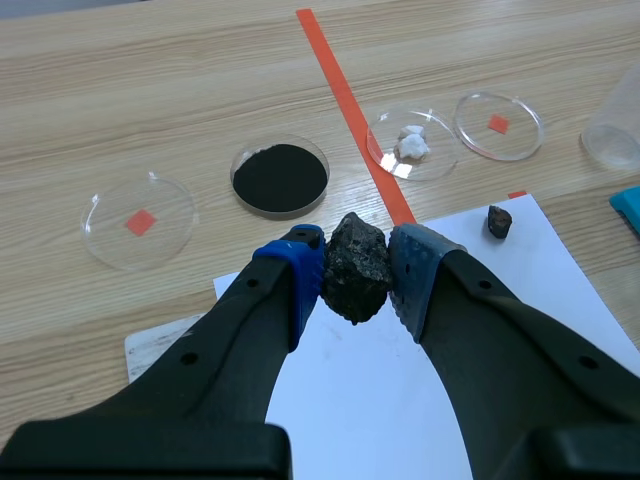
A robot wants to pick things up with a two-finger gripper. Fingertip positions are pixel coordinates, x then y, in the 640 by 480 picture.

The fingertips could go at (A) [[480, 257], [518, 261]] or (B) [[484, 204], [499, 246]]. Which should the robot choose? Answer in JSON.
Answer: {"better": "B", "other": "misses"}

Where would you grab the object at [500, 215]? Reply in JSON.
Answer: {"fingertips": [[472, 225], [515, 224]]}

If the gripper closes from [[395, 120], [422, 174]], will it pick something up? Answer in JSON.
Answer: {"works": true}

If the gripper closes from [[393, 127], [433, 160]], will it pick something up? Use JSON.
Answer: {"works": true}

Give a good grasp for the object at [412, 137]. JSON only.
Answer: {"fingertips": [[405, 180], [418, 115]]}

